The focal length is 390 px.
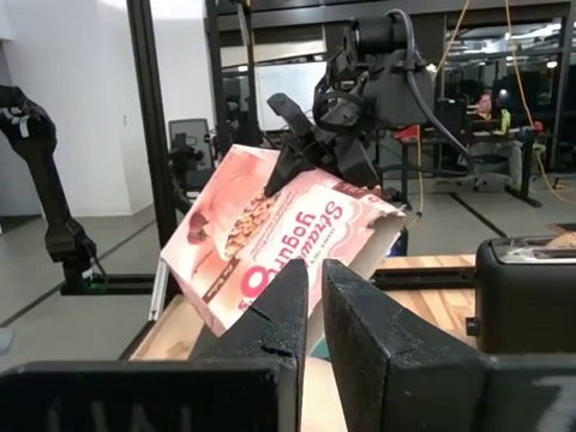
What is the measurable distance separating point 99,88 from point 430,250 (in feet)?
11.83

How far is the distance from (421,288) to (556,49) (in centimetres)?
482.5

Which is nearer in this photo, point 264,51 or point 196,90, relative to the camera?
point 196,90

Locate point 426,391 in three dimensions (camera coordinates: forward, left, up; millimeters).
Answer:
(50, -18, -22)

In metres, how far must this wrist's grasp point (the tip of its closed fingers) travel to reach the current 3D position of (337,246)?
0.27

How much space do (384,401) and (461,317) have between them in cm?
75.0

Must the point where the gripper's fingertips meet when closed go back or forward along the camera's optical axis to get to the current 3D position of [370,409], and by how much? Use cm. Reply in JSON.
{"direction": "back", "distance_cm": 3.9}

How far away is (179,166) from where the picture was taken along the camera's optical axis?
196.0 centimetres

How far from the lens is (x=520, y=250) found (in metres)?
0.55

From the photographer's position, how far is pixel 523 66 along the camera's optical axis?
14.395 ft

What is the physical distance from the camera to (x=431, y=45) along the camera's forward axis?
4.40 m

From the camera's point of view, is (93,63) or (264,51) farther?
(264,51)

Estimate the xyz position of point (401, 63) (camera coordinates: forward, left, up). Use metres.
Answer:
(0.392, -0.114, 0.154)

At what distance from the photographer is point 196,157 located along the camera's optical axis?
209.0 cm

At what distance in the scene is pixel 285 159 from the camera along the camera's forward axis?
1.587ft

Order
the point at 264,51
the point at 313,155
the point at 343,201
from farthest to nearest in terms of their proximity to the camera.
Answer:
the point at 264,51 → the point at 313,155 → the point at 343,201

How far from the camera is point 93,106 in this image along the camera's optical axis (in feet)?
13.39

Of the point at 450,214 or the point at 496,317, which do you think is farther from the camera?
the point at 450,214

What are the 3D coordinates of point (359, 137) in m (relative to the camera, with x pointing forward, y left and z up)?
(0.466, -0.085, 0.094)

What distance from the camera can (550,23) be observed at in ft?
13.99

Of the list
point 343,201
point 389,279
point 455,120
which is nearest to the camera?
point 343,201

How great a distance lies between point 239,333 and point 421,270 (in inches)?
35.15

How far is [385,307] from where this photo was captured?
0.252ft

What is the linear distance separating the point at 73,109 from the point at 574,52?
544.7 cm

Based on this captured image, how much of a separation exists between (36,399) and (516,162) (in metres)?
4.75

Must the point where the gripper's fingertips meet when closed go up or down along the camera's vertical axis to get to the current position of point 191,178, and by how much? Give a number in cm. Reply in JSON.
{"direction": "up", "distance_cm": 21.5}

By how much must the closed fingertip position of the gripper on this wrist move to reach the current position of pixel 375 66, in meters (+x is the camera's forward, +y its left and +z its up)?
(0.329, -0.088, 0.185)
